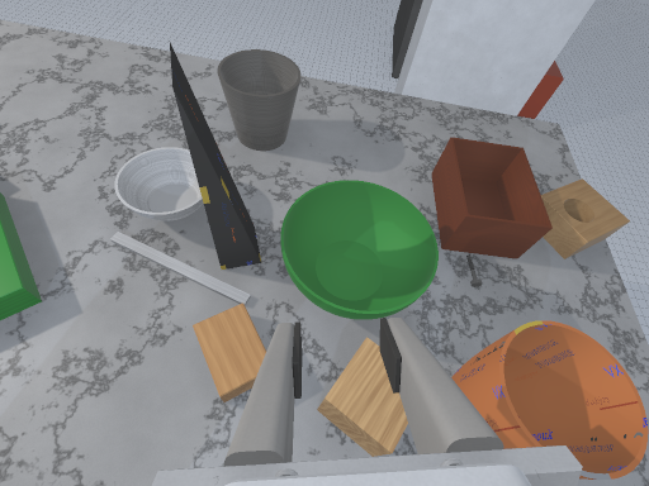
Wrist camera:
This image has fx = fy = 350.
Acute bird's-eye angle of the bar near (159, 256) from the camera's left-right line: 24°
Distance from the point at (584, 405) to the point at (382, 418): 11.3 centimetres
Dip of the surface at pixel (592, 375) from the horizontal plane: 89°
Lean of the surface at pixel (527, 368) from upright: 5°
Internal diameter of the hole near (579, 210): 3.1 centimetres
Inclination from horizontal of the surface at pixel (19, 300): 90°
